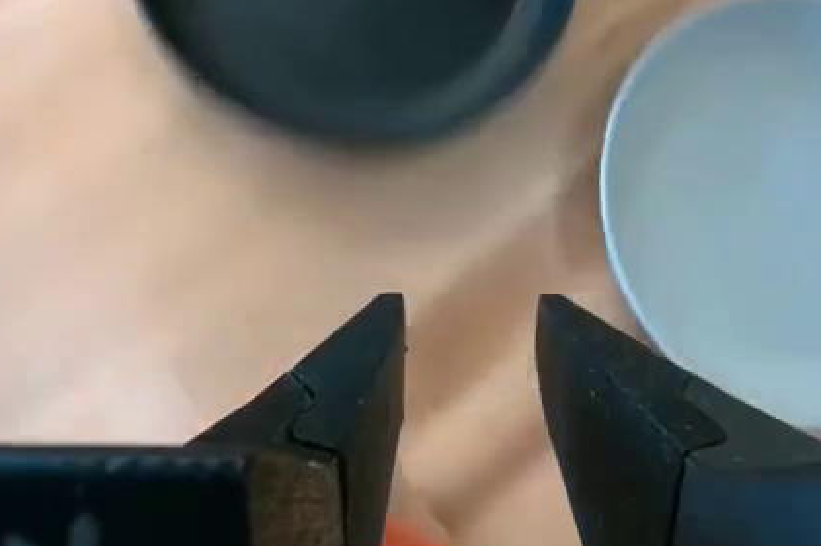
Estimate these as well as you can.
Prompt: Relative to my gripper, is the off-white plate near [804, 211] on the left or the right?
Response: For the off-white plate near [804, 211], it's right.

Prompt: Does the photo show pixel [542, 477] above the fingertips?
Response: No.

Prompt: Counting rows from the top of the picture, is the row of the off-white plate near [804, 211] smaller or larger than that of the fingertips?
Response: The row number is smaller for the off-white plate near [804, 211].

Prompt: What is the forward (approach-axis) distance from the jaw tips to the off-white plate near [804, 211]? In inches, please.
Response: 7.5in forward.

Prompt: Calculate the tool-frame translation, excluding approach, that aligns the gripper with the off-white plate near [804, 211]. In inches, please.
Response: It's 6.9in right and 1.9in down in the gripper's frame.

